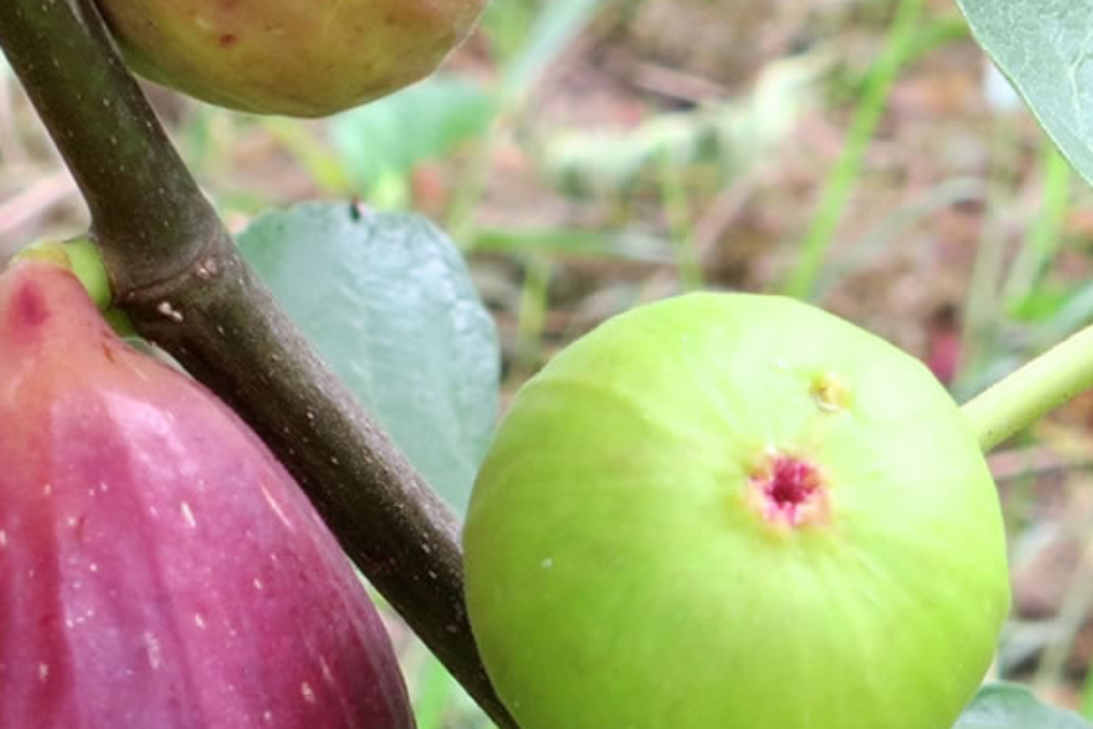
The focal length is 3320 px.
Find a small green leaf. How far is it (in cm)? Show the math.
Position in the image: (390, 327)
Endpoints: (302, 204), (482, 449)
Size in the image = sqrt((482 - 302)**2 + (449 - 204)**2) = 304 px
Physical size ~ 3.1 cm
Distance = focal length * physical size / size in the image = 3320 * 3.1 / 304 = 33.9 cm
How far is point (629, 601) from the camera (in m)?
0.226
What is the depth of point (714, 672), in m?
0.226
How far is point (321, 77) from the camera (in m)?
0.241
